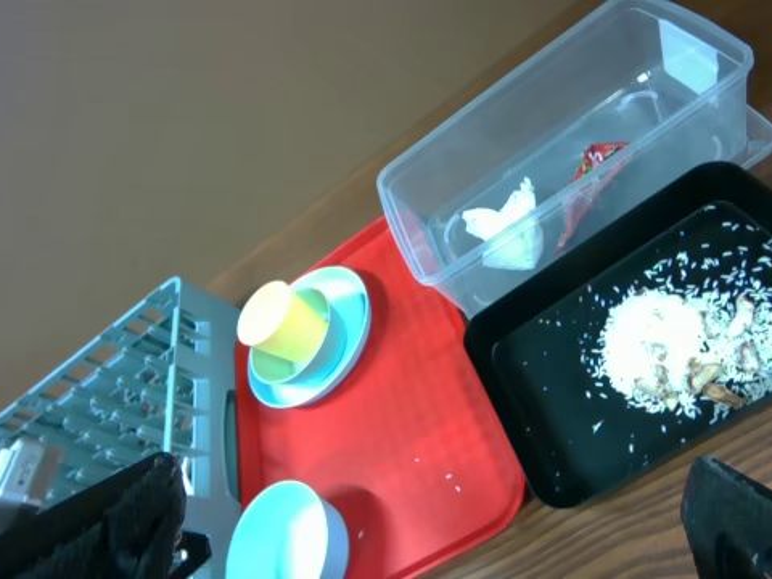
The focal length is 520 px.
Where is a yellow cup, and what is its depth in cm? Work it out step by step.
Pixel: (282, 327)
Edge pixels: (247, 304), (321, 341)
Size in the image = sqrt((321 - 247)^2 + (341 - 304)^2) = 83 px
True size: about 9.3 cm
Distance from the camera = focal length * true size / size in the image = 520 * 9.3 / 83 = 58.3 cm
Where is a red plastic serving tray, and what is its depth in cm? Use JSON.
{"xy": [396, 447], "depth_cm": 49.0}
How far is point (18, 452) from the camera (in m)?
0.304
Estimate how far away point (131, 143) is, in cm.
67.0
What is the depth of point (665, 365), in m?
0.397
